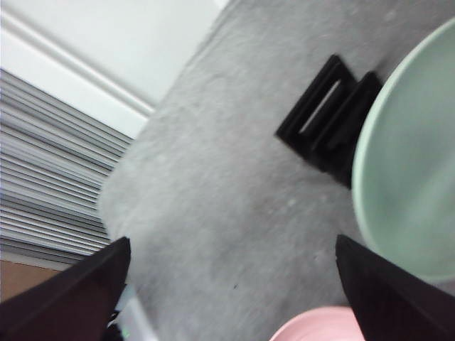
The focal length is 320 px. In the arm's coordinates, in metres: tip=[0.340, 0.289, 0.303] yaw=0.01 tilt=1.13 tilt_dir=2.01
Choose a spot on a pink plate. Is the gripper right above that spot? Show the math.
Pink plate: at (328, 323)
Spot straight below the gripper: (425, 328)
Offset right in the picture ≈ -0.082 m
Offset up in the picture ≈ 0.008 m
Picture right, in the arm's axes = (cos(yaw), sin(yaw)) = (cos(0.01), sin(0.01)) = (1.000, 0.010)
Picture up, in the arm's axes = (-sin(yaw), cos(yaw)) = (-0.010, 1.000)
Move = offset right * picture right + offset up * picture up = -0.082 * (1.000, 0.010) + 0.008 * (-0.010, 1.000) = (-0.082, 0.007) m
New position = tip + move = (0.340, 0.289) + (-0.082, 0.007) = (0.258, 0.296) m
Length of the move = sqrt((-0.082)^2 + 0.007^2) = 0.082 m
Lined up (within 0.02 m)? 0.082 >= 0.02, so no
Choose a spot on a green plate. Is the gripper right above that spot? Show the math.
Green plate: at (403, 168)
Spot straight below the gripper: (425, 328)
Offset right in the picture ≈ 0.044 m (measured in the arm's xy plane; from this camera angle, the point appears left of the landing spot)
Offset up in the picture ≈ 0.090 m
Picture right, in the arm's axes = (cos(yaw), sin(yaw)) = (cos(0.01), sin(0.01)) = (1.000, 0.010)
Picture up, in the arm's axes = (-sin(yaw), cos(yaw)) = (-0.010, 1.000)
Move = offset right * picture right + offset up * picture up = 0.044 * (1.000, 0.010) + 0.090 * (-0.010, 1.000) = (0.043, 0.090) m
New position = tip + move = (0.340, 0.289) + (0.043, 0.090) = (0.383, 0.379) m
Length of the move = sqrt(0.043^2 + 0.090^2) = 0.100 m
Lined up (within 0.02 m)? 0.100 >= 0.02, so no
